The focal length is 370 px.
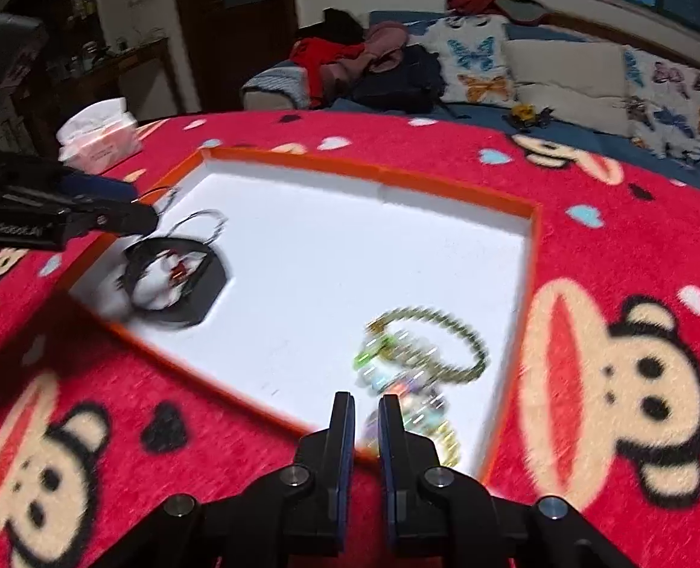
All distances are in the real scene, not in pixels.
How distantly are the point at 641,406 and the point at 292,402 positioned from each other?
0.621 ft

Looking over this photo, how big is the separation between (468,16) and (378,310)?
170.6cm

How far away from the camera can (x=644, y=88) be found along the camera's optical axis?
41.54 inches

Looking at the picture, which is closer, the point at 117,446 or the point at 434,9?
the point at 117,446

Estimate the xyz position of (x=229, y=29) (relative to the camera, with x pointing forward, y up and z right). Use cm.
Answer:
(194.7, 170.3, -81.1)

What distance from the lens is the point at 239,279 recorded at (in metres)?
0.239

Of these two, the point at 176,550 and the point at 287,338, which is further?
the point at 287,338

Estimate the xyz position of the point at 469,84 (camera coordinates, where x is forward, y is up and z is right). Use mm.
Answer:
(1317, 829, 481)

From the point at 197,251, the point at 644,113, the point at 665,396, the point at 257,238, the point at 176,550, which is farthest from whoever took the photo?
the point at 644,113

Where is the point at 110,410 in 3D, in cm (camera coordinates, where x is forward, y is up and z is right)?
(17.6, -7.2, -14.2)

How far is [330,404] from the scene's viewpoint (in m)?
0.174

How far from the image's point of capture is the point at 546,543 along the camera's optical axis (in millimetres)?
48

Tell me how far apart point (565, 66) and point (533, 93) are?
0.718 ft

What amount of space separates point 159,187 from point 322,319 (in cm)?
20.3

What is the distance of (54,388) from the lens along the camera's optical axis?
187mm

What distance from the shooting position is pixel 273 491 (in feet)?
0.218

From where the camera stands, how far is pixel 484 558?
0.046 metres

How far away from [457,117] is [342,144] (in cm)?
106.7

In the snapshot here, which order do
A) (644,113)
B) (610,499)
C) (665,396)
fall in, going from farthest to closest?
1. (644,113)
2. (665,396)
3. (610,499)

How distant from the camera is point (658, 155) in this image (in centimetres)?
107.5

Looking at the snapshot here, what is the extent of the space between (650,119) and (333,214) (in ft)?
5.473

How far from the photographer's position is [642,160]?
1030 millimetres

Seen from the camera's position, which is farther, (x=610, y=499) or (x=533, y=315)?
(x=533, y=315)
